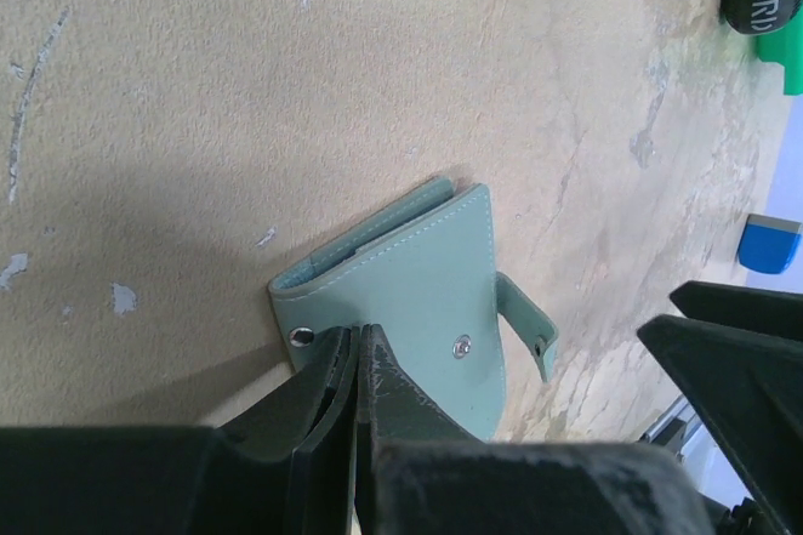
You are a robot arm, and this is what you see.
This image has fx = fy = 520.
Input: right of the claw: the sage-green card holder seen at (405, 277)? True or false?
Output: True
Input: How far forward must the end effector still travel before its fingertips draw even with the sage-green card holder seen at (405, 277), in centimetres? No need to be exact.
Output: 2
